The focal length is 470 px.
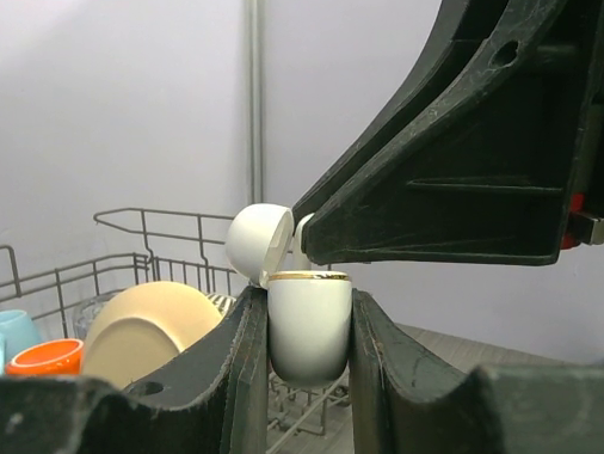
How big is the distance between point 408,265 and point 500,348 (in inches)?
8.75

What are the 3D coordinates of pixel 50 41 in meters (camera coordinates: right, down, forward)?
(-0.351, -0.260, 0.673)

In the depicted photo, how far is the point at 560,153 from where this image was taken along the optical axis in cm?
13.6

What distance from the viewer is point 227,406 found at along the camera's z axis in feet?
0.234

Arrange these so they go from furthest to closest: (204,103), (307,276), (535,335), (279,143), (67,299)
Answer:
(279,143), (204,103), (535,335), (67,299), (307,276)

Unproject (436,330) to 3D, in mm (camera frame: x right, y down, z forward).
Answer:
(259, 199, 888)

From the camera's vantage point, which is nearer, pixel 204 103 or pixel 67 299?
pixel 67 299

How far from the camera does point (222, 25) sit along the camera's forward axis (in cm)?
94.5

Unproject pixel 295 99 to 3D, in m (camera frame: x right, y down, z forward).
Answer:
(-0.013, -0.267, 0.998)

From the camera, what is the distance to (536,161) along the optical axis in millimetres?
144

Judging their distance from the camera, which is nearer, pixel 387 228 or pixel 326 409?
pixel 387 228

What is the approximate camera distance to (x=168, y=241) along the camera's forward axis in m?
0.877

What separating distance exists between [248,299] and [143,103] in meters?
0.760

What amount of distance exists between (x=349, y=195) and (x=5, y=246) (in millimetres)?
644

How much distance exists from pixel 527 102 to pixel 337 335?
0.090m

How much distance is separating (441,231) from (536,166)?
36mm

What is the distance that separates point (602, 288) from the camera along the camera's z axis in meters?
0.725

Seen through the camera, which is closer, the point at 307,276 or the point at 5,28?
the point at 307,276

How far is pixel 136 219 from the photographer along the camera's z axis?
0.819 meters

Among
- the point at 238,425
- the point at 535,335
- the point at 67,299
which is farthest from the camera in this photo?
the point at 535,335

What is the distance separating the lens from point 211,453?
6.0cm

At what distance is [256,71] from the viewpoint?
3.339 ft

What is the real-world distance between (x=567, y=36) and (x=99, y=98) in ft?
2.425
